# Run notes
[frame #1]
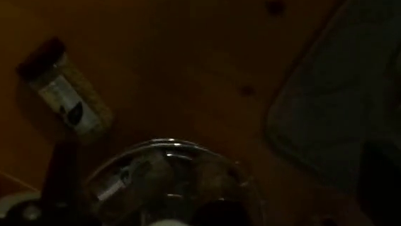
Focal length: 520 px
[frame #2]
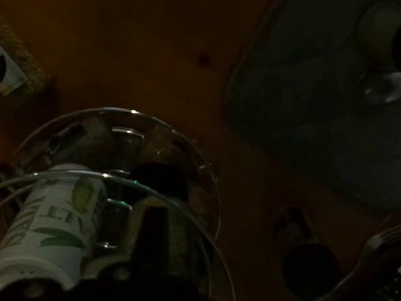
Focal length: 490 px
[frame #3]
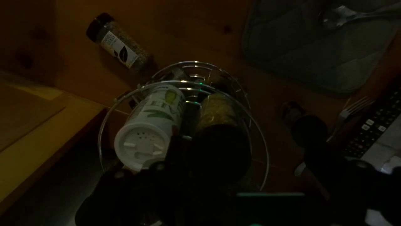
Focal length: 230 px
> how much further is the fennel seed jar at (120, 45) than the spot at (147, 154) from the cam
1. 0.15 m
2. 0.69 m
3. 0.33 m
1
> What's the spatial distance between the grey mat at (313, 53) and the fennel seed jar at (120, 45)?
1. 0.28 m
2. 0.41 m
1
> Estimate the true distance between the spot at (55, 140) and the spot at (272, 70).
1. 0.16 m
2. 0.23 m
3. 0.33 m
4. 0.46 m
3
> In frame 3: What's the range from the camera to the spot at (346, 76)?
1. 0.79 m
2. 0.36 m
2
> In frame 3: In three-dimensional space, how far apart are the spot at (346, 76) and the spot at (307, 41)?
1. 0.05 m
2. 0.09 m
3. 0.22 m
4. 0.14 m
2
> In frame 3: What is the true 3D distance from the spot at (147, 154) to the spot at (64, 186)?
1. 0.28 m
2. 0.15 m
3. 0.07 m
1
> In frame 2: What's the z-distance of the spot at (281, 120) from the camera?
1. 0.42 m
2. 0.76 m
1
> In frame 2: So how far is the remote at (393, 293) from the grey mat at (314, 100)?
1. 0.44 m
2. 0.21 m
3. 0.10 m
2
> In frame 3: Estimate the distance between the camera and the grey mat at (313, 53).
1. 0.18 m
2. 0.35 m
2
